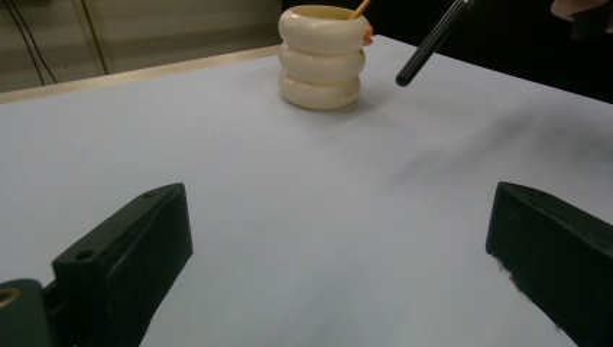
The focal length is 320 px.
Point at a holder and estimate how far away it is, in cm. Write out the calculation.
Pixel: (323, 60)
Endpoints: (279, 58), (365, 54)
Size in the image = sqrt((365 - 279)^2 + (58 - 54)^2) = 86 px
True size: about 9.6 cm
Distance from the camera = focal length * true size / size in the image = 320 * 9.6 / 86 = 35.7 cm
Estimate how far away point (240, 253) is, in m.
0.20
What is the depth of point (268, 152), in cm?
29.7
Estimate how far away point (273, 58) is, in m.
0.51
